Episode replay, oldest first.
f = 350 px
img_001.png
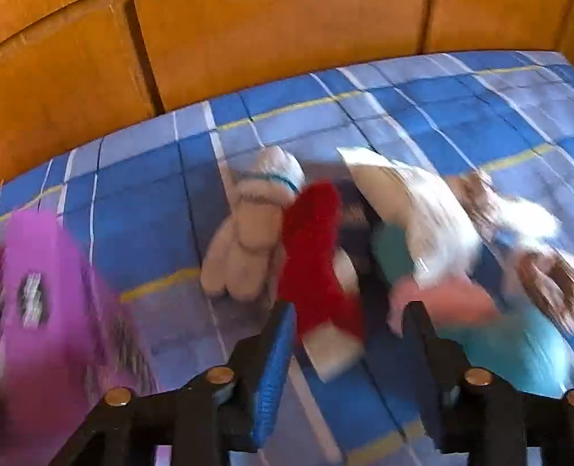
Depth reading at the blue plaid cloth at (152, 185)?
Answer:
30.9 centimeters
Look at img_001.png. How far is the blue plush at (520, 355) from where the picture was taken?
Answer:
13.1 centimeters
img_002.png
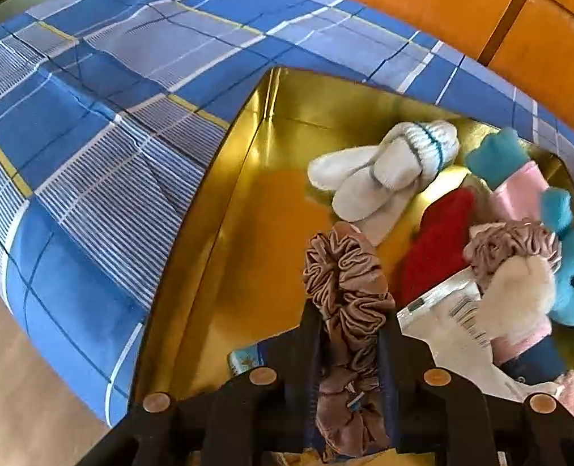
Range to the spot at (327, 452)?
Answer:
12.8 centimeters
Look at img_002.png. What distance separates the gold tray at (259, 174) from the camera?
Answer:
25.1 centimeters
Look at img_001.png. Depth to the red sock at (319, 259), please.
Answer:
19.2 centimeters
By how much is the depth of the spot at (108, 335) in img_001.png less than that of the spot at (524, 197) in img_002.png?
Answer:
2.8 centimeters
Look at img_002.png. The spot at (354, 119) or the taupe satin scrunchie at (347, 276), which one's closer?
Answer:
the taupe satin scrunchie at (347, 276)
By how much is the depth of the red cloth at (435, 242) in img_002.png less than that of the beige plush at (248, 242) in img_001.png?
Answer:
3.2 centimeters
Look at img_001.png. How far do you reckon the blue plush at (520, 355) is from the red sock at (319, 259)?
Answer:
11.8 centimeters
